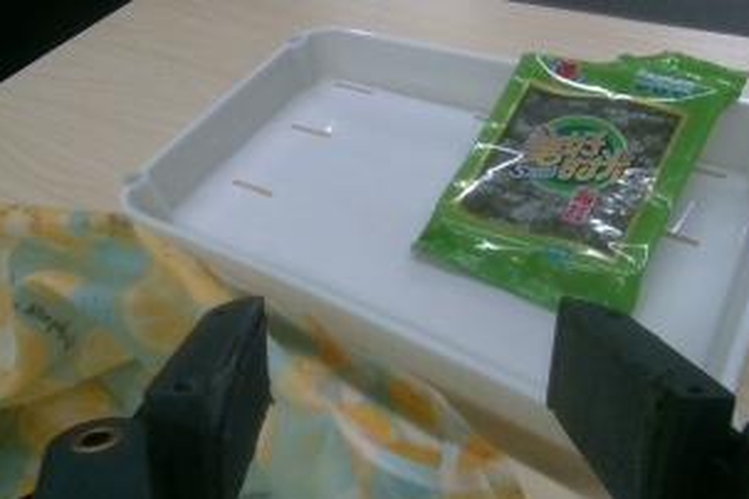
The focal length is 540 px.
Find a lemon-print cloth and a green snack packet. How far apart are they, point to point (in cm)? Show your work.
Lemon-print cloth: pixel (21, 310), depth ≈ 20.6 cm
Green snack packet: pixel (554, 203), depth ≈ 26.7 cm
Gap across the image ≈ 23.4 cm
Depth gap = 26.7 - 20.6 = 6.1 cm
Straight-line distance = sqrt(gap across the image^2 + depth gap^2) = sqrt(23.4^2 + 6.1^2) = 24.2 cm
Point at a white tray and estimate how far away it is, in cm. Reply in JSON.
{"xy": [292, 186], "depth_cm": 34.4}
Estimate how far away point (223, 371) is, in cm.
7.4
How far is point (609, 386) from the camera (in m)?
0.082
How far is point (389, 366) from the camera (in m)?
0.226
